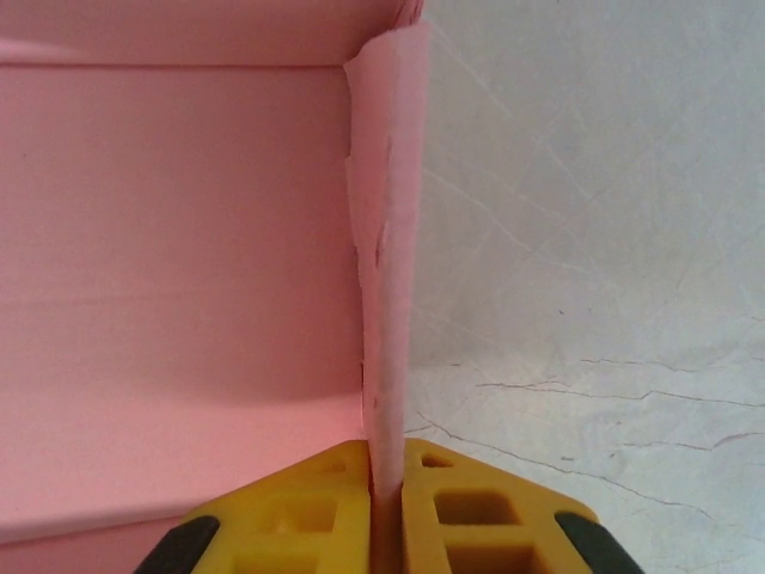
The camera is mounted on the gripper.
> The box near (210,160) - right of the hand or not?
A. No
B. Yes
A
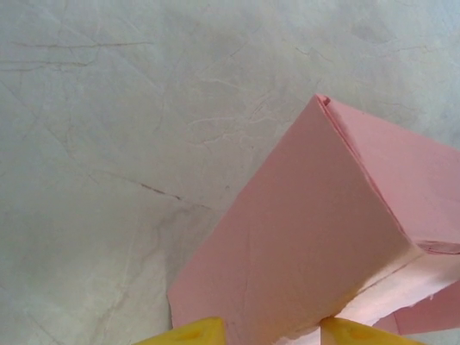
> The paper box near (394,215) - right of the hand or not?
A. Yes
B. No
A
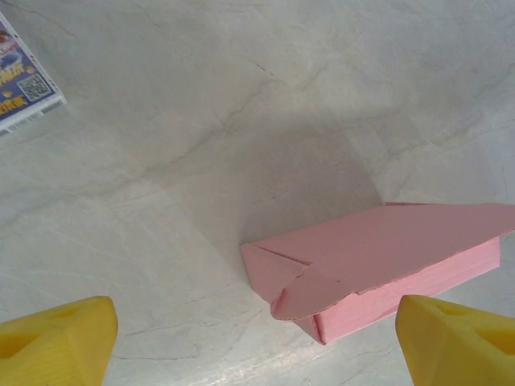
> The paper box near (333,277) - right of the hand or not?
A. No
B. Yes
B
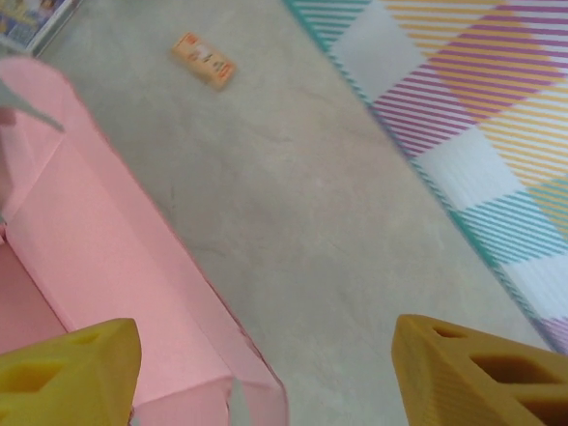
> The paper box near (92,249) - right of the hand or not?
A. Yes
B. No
B
